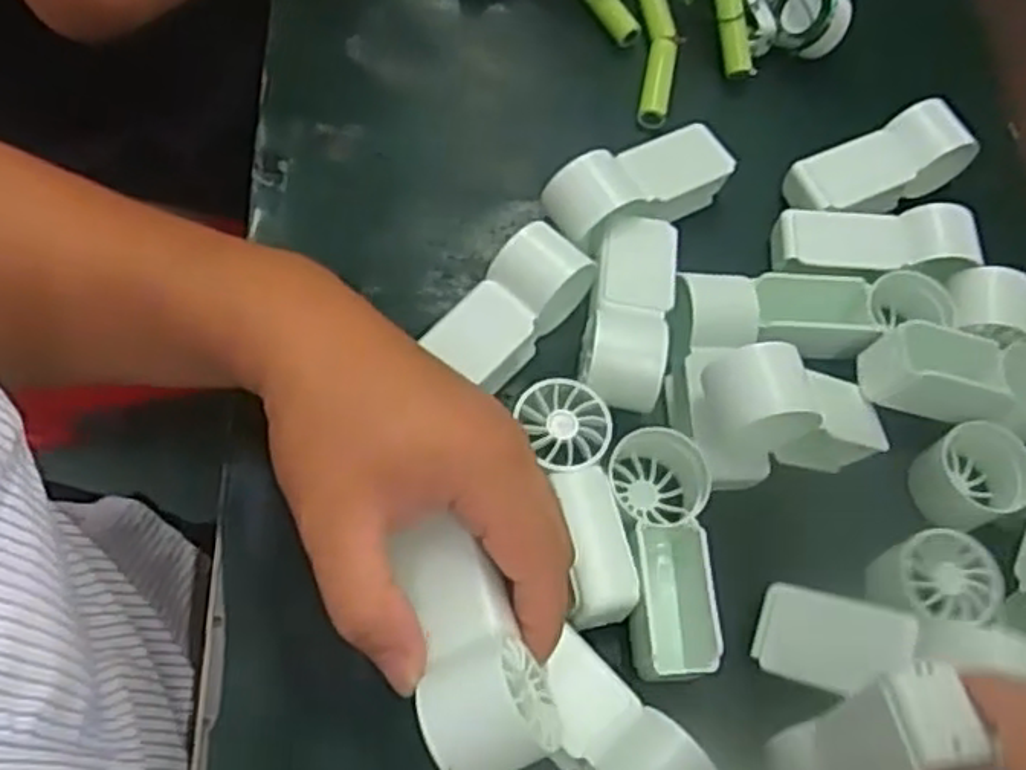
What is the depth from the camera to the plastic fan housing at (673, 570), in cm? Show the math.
Opposite edges: (654, 427), (684, 679)
Actual size across the line of sight ≈ 9.9 cm
Apparent size = √((684 − 654)² + (679 − 427)²) = 254 px
Focal length ≈ 940 px
Depth = focal length × actual size ÷ apparent size = 940 × 9.9 ÷ 254 = 36.6 cm
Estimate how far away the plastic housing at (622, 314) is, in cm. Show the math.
Opposite edges: (646, 218), (616, 408)
Actual size across the line of sight ≈ 8.4 cm
Apparent size = √((646 − 616)² + (408 − 218)²) = 192 px
Depth = focal length × actual size ÷ apparent size = 940 × 8.4 ÷ 192 = 41.1 cm
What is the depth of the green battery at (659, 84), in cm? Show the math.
Opposite edges: (665, 39), (650, 130)
Actual size across the line of sight ≈ 4.7 cm
Apparent size = √((665 − 650)² + (130 − 39)²) = 92 px
Depth = focal length × actual size ÷ apparent size = 940 × 4.7 ÷ 92 = 48.0 cm
